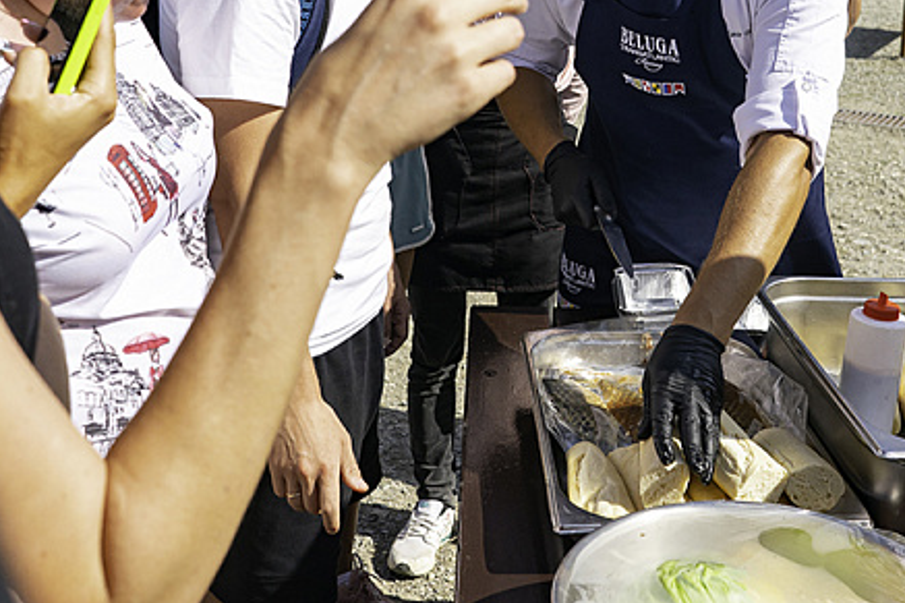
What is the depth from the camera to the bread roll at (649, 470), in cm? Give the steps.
Opposite edges: (640, 440), (672, 504)
Actual span across the view ≈ 9.5 cm
Span in pixels = √((672 − 640)² + (504 − 440)²) = 72 px
Focal length ≈ 1020 px
Distance = focal length × actual span ÷ span in pixels = 1020 × 9.5 ÷ 72 = 134.6 cm
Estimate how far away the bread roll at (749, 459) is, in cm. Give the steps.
Opposite edges: (724, 410), (777, 501)
Actual span across the view ≈ 14.0 cm
Span in pixels = √((777 − 724)² + (501 − 410)²) = 105 px
Distance = focal length × actual span ÷ span in pixels = 1020 × 14.0 ÷ 105 = 136.0 cm
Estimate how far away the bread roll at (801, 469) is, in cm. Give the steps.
Opposite edges: (758, 431), (834, 507)
Actual span across the view ≈ 14.4 cm
Span in pixels = √((834 − 758)² + (507 − 431)²) = 107 px
Distance = focal length × actual span ÷ span in pixels = 1020 × 14.4 ÷ 107 = 137.3 cm
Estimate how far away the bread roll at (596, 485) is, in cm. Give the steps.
Opposite edges: (575, 443), (613, 519)
Actual span across the view ≈ 11.3 cm
Span in pixels = √((613 − 575)² + (519 − 443)²) = 85 px
Distance = focal length × actual span ÷ span in pixels = 1020 × 11.3 ÷ 85 = 135.6 cm
